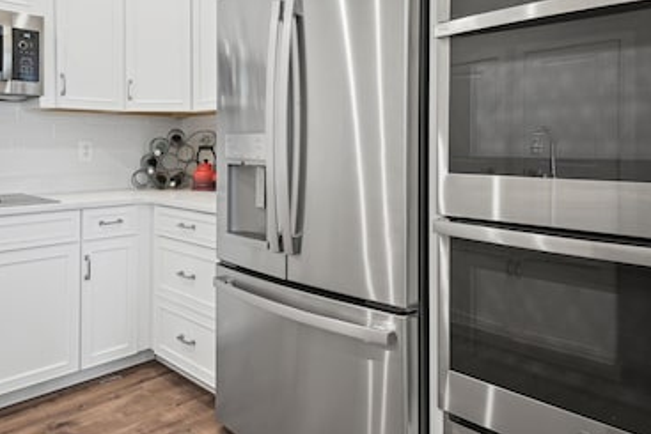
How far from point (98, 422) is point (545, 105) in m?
2.20

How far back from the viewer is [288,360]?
6.75ft

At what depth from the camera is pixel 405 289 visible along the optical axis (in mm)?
1751

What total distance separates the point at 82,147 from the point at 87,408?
4.92 ft

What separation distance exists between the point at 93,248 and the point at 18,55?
1032mm

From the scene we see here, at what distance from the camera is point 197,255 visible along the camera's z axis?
8.65ft

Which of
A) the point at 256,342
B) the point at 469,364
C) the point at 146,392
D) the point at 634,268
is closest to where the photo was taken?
the point at 634,268

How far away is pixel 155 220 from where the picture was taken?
288cm

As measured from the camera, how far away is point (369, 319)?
181 cm

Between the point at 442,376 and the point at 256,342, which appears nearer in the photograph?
the point at 442,376

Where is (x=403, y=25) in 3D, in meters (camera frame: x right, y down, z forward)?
(0.23, -0.58, 1.65)

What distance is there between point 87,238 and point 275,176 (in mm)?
1253

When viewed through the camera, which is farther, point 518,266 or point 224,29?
point 224,29

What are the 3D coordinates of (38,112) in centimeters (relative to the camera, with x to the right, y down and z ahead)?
(-165, -60, 294)

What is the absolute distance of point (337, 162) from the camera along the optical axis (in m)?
1.84

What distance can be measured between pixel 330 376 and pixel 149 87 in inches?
78.1

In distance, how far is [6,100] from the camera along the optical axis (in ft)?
8.96

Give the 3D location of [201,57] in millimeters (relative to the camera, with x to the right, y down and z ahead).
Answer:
(-705, -906, 2996)

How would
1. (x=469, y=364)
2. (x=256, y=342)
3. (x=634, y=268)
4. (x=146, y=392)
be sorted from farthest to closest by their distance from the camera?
(x=146, y=392)
(x=256, y=342)
(x=469, y=364)
(x=634, y=268)

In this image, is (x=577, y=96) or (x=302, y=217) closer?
(x=577, y=96)

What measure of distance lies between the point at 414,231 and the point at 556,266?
0.39m

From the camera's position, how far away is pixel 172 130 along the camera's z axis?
363 centimetres

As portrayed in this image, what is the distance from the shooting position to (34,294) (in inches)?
98.0
